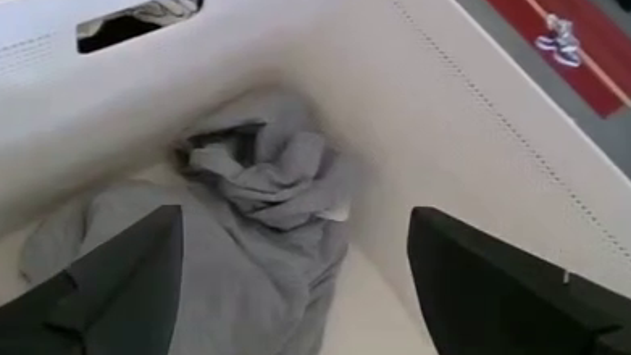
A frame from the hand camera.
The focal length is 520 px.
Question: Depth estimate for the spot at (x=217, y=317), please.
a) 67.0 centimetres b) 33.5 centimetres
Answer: b

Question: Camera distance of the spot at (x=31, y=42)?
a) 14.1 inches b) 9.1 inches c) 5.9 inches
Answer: b

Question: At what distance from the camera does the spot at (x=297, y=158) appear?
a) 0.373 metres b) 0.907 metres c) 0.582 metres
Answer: a

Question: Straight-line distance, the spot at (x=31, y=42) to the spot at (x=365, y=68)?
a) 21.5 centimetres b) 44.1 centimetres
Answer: a

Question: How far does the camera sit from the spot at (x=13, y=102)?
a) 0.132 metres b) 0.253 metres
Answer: b

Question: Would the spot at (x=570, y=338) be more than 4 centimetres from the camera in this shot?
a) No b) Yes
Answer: b

